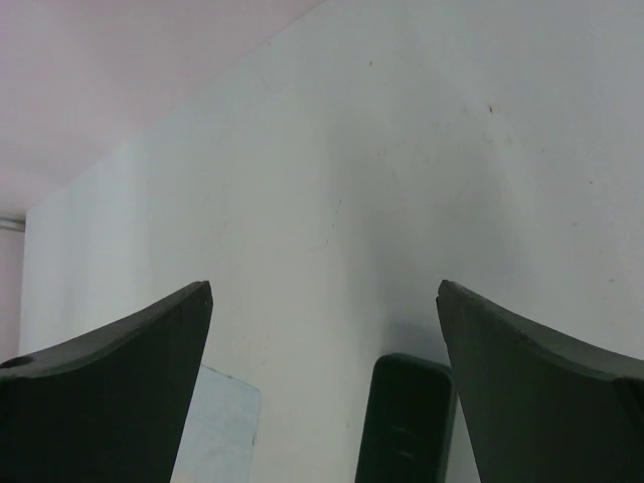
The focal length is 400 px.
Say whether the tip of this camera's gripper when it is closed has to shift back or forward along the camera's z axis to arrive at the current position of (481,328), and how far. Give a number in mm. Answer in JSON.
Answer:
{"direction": "back", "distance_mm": 42}

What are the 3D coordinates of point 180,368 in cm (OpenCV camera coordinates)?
(-4.4, 3.8, 11.9)

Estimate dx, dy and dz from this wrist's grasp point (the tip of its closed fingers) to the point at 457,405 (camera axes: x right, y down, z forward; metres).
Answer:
(0.112, 0.119, 0.181)

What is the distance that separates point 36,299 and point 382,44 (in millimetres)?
787

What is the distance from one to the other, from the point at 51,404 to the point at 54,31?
568 millimetres

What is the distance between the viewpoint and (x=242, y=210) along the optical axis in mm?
507

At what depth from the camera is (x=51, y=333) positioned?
0.713m

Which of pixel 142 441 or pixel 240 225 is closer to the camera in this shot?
pixel 142 441

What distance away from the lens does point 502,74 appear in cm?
35.9

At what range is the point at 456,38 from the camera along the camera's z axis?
1.276ft

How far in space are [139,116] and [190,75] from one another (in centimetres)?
12.7

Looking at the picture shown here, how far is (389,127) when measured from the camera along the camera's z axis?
41.3cm

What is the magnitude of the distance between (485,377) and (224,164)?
19.37 inches

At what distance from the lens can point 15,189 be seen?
0.771 meters

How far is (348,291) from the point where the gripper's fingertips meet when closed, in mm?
260

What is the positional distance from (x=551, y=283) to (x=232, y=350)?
0.351 meters

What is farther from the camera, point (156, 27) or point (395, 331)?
point (156, 27)

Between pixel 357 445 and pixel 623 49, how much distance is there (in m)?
0.410

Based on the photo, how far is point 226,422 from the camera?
46.4 centimetres

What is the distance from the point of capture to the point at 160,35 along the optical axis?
499 millimetres

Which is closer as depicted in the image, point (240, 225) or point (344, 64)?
point (344, 64)

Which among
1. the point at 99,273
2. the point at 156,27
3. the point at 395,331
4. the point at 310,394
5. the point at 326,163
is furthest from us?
the point at 99,273

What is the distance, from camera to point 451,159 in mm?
372

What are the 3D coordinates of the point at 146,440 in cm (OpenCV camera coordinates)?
(-4.5, 4.9, 9.7)

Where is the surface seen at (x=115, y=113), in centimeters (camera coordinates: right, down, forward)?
(-33.4, -20.7, 61.6)

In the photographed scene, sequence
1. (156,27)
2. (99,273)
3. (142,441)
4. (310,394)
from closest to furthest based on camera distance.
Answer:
1. (142,441)
2. (310,394)
3. (156,27)
4. (99,273)

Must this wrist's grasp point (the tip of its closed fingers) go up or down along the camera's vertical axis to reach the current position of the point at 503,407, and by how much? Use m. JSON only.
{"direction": "down", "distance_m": 0.023}
